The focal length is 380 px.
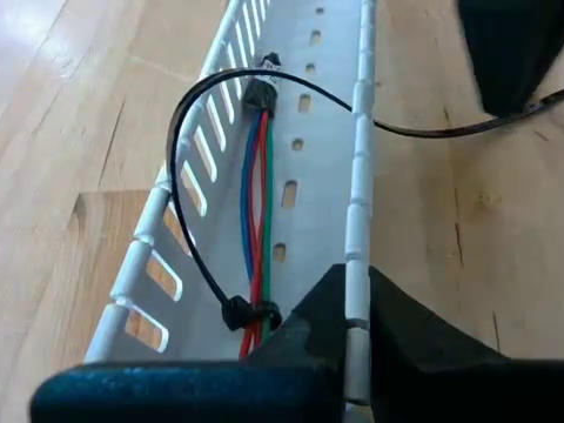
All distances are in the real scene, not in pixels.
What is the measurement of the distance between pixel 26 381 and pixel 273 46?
164 millimetres

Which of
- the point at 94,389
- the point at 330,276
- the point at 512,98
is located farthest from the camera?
the point at 512,98

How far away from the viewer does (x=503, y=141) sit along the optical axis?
0.151 meters

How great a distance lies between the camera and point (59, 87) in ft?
0.611

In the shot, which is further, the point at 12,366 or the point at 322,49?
the point at 322,49

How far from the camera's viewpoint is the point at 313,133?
0.155 metres

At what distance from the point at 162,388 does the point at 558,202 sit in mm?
153

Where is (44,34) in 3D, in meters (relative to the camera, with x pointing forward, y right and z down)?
(0.210, -0.124, -0.092)

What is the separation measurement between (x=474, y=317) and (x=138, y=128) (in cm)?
15.0

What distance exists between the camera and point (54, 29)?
0.212 meters

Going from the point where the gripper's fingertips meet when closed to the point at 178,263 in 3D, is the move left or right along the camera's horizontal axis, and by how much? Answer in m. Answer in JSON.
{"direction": "left", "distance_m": 0.050}

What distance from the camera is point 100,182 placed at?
154mm

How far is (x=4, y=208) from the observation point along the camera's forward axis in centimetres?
15.0

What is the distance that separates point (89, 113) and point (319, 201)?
0.112 metres

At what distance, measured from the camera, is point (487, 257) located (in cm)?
12.5

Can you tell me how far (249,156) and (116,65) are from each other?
9.6cm

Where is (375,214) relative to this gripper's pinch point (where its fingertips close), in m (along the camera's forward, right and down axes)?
(0.029, 0.014, -0.019)

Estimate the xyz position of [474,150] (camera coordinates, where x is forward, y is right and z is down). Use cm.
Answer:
(15.0, 7.9, -2.5)

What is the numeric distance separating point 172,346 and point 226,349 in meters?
0.015

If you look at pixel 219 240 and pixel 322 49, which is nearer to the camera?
pixel 219 240

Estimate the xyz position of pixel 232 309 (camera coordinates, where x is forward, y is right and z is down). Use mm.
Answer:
(113, -14, 29)

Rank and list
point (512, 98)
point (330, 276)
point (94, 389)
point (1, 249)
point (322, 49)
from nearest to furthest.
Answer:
point (94, 389), point (330, 276), point (512, 98), point (1, 249), point (322, 49)

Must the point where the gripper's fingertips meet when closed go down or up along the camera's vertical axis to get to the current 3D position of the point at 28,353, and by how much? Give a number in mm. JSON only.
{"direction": "down", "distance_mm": 22}

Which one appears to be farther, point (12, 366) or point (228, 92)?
point (228, 92)

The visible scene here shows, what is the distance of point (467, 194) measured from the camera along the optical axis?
0.455 feet

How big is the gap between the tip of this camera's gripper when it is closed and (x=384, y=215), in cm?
3.8

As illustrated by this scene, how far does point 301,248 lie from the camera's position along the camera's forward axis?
12.8 cm
